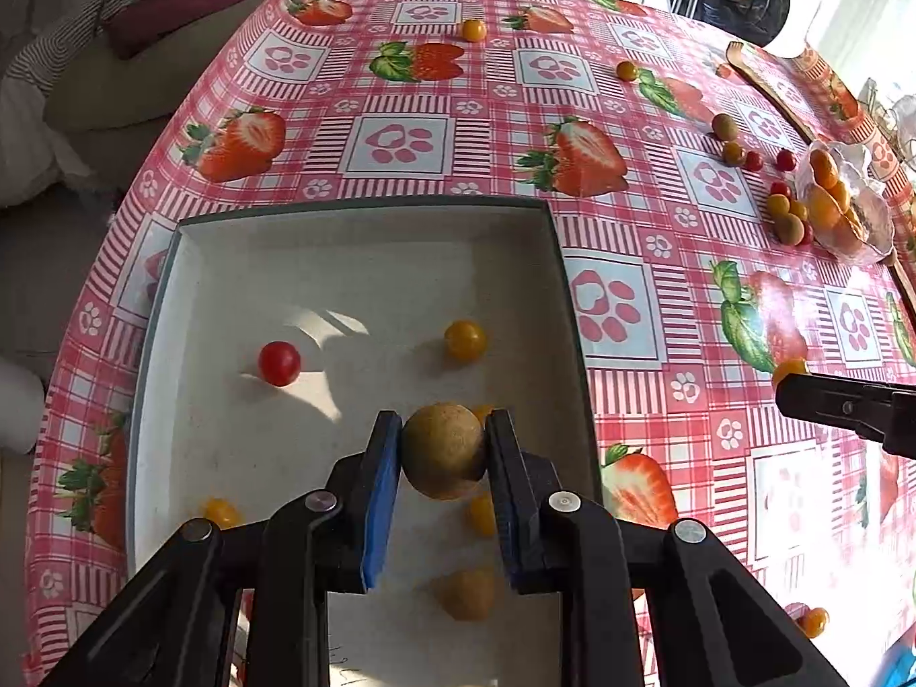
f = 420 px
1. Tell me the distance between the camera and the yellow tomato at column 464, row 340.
19.0 centimeters or so.
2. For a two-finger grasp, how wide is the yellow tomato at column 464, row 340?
Close to 2.0 centimeters.
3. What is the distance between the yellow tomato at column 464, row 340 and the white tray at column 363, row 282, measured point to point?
roughly 6.7 centimeters
